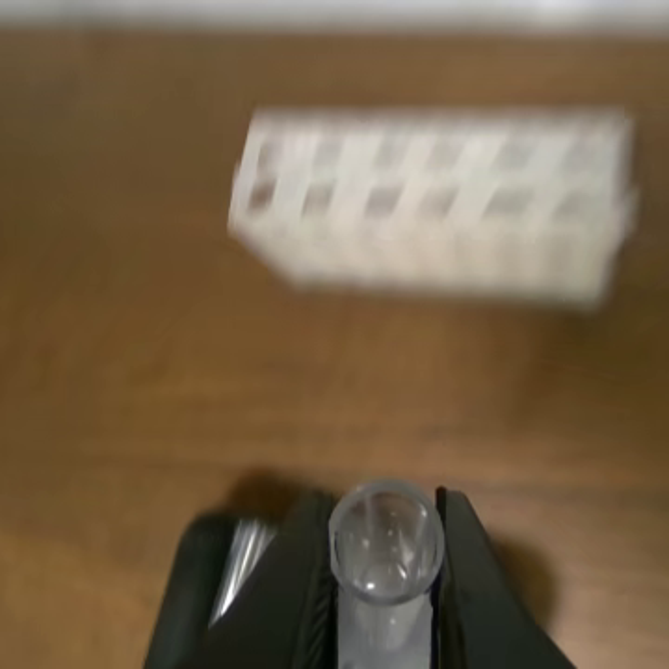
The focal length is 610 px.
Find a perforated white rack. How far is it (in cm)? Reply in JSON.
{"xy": [413, 201], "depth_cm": 26.8}
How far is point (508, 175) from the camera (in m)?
0.256
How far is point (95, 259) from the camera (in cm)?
41.7
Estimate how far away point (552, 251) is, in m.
0.275
